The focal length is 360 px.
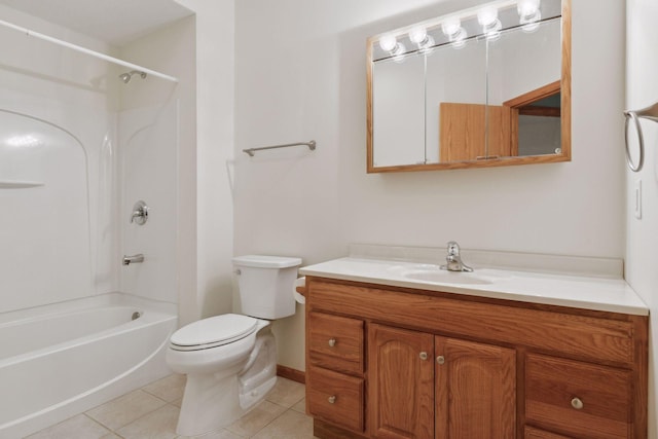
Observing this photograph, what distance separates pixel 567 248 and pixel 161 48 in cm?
286

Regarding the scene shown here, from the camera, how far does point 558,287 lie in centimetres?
131

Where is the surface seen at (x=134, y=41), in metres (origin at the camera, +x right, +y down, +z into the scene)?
(-1.54, -1.41, 2.85)

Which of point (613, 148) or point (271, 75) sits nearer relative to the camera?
point (613, 148)

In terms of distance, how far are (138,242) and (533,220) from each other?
272 centimetres

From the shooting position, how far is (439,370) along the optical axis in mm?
1365

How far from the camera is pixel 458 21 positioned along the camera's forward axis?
5.72 ft

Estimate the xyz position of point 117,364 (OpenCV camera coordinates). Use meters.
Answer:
(-1.28, 0.88, 2.17)

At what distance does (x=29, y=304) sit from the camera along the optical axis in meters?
2.46

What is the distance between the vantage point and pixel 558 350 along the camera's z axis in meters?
1.16

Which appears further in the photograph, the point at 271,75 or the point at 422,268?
the point at 271,75

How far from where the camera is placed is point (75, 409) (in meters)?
1.93

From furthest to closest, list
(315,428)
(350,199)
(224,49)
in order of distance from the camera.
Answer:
(224,49) > (350,199) > (315,428)

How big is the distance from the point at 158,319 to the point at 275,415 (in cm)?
109

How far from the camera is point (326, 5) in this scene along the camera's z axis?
7.25ft

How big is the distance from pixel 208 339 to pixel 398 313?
0.95 m

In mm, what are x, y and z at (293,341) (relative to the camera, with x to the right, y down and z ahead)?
(-233, 805, 2365)

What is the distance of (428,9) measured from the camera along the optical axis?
73.5 inches

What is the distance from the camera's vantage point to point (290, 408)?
2025 millimetres

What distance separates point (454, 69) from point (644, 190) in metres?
1.00

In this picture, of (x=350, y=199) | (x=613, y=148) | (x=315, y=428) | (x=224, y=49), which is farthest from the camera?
(x=224, y=49)

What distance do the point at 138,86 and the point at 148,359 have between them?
6.75 ft

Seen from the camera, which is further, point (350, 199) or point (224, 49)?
point (224, 49)
